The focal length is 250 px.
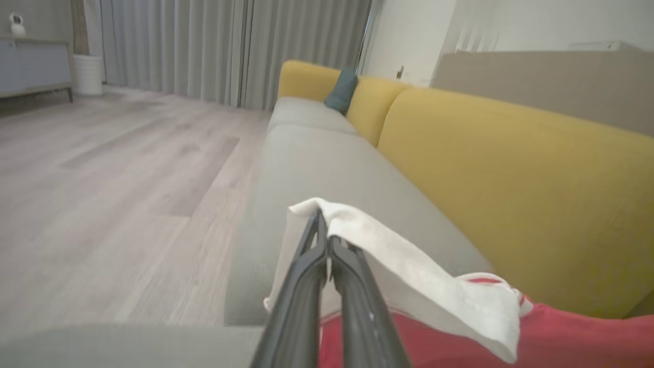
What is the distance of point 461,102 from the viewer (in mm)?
870

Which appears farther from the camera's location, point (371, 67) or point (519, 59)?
point (371, 67)

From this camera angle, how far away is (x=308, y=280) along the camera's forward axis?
71 millimetres

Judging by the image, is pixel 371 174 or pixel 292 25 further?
pixel 292 25

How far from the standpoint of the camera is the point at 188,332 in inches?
11.17

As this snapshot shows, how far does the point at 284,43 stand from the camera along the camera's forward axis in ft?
10.013

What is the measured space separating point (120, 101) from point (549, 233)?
3292 mm

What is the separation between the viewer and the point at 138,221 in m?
0.936

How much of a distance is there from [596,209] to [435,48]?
4.864ft

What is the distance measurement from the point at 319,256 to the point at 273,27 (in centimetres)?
358.6

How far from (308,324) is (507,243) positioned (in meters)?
0.676

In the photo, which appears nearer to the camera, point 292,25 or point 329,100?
point 329,100

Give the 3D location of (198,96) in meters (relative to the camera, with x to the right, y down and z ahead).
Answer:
(-1.647, -1.268, 3.161)

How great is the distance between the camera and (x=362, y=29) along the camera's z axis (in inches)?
121.79

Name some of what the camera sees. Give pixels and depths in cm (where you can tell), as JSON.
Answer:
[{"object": "backrest", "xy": [511, 179], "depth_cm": 59.1}, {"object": "seat", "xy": [317, 153], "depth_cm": 93.6}, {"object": "garment", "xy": [409, 266]}, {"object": "floor", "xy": [127, 179], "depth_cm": 118.3}]

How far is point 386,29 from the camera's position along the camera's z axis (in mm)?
2422

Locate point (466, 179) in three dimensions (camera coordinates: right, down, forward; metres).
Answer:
(0.414, -0.046, 0.734)

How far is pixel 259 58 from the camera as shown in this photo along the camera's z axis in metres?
3.085
